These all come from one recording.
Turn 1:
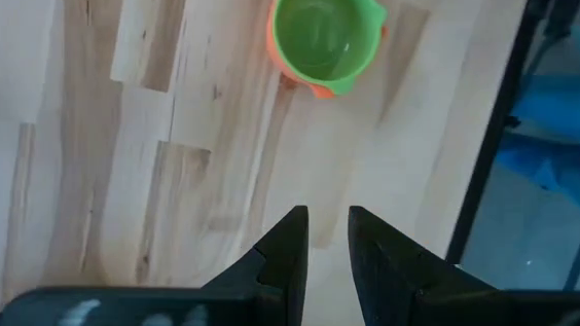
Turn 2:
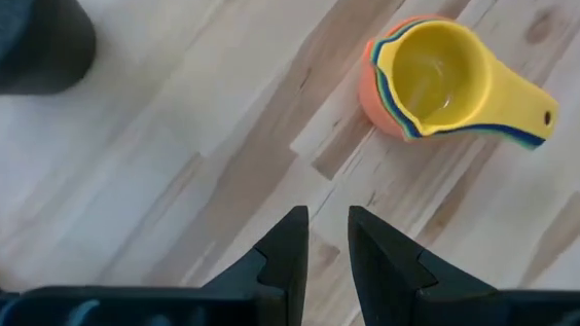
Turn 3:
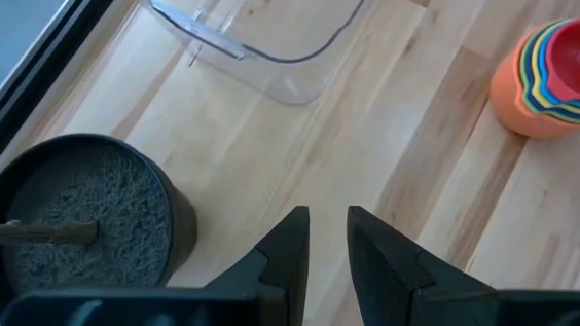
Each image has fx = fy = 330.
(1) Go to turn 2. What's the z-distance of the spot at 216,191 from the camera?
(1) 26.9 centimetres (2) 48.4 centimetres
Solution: 1
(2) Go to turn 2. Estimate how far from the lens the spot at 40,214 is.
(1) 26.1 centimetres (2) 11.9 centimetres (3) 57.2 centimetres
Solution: 1
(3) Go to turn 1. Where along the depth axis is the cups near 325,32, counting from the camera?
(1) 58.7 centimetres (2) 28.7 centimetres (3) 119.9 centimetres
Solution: 2
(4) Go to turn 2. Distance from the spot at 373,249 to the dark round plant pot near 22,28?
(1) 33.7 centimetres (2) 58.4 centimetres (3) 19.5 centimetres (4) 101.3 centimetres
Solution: 3
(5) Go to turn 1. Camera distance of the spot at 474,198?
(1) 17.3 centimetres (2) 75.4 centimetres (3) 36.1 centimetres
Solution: 3
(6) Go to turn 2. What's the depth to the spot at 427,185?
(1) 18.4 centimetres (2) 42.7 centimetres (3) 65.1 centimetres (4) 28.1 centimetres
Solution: 4
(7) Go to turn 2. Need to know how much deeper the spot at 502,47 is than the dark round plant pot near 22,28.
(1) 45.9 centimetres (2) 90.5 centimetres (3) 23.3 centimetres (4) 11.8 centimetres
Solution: 4
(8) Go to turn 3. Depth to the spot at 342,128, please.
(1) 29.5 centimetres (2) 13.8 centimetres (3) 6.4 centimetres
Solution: 1
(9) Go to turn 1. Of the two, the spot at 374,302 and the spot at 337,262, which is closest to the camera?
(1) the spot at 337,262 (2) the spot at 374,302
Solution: 2
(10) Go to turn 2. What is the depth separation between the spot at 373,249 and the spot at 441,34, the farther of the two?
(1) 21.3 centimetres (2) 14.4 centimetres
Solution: 2
